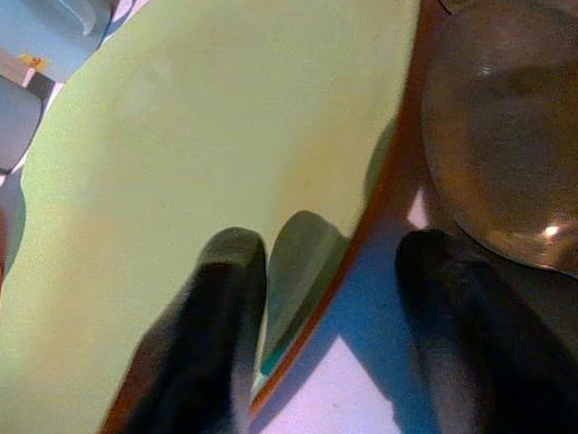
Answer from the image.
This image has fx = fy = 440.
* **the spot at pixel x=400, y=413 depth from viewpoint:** 94 mm
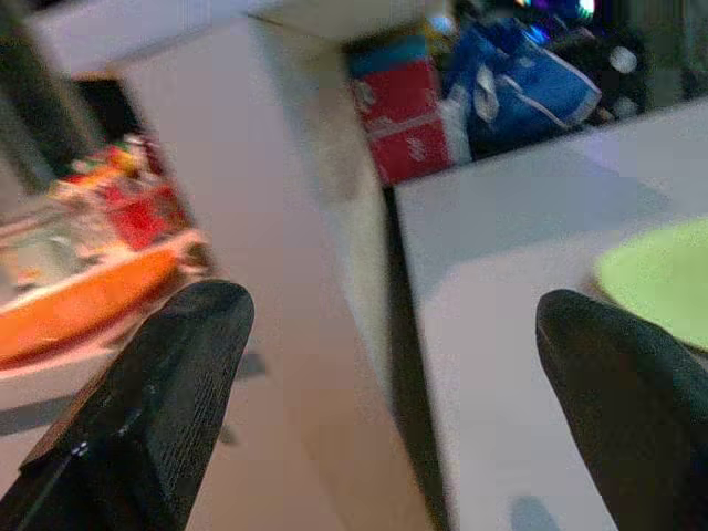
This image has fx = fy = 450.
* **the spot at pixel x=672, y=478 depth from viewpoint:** 61 mm
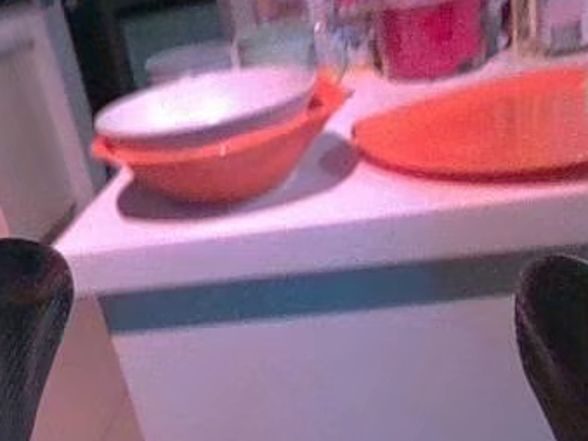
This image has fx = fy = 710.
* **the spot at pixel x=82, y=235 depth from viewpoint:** 496 mm
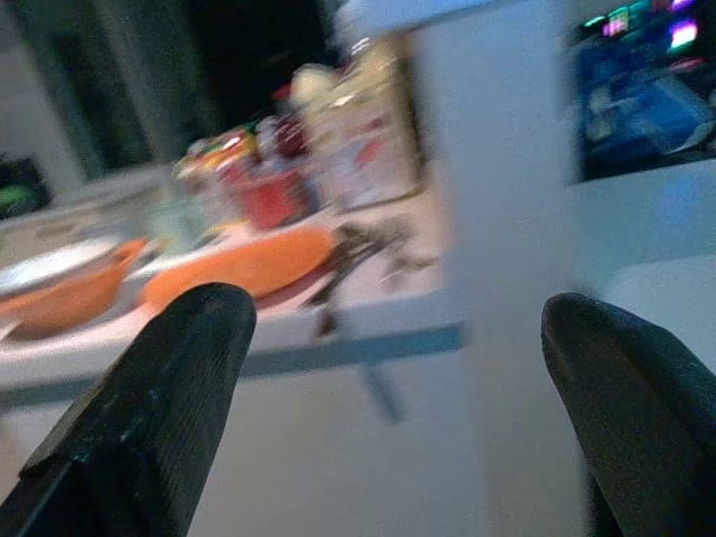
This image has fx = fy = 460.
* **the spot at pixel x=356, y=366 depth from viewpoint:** 430 mm
